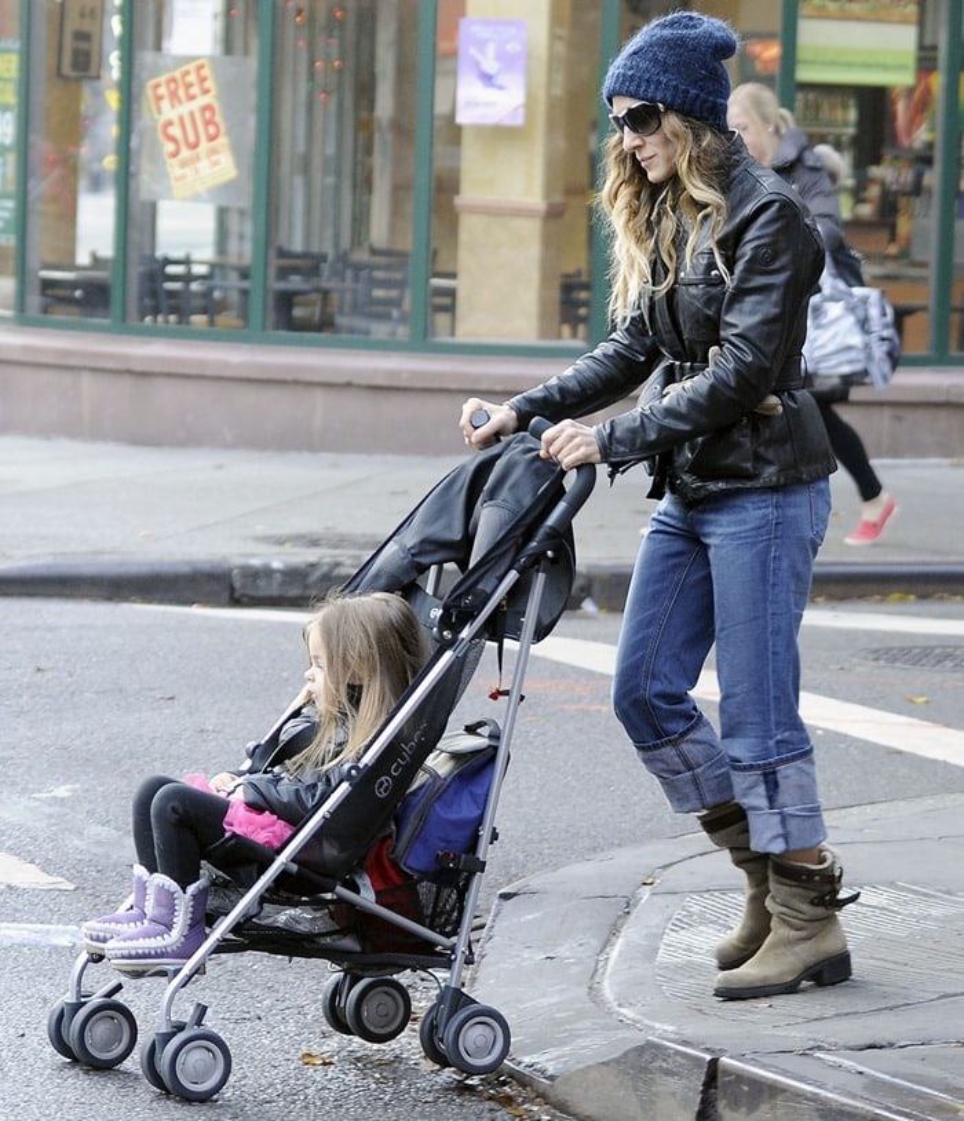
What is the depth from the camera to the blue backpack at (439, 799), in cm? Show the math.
Edge pixels: (466, 725), (421, 879)
Real size across the line of sight ≈ 32.0 cm
Size in pixels = √((466 - 421)² + (879 - 725)²) = 160 px
Focal length ≈ 4330 px
Depth = focal length · real size / size in pixels = 4330 · 32.0 / 160 = 866.0 cm
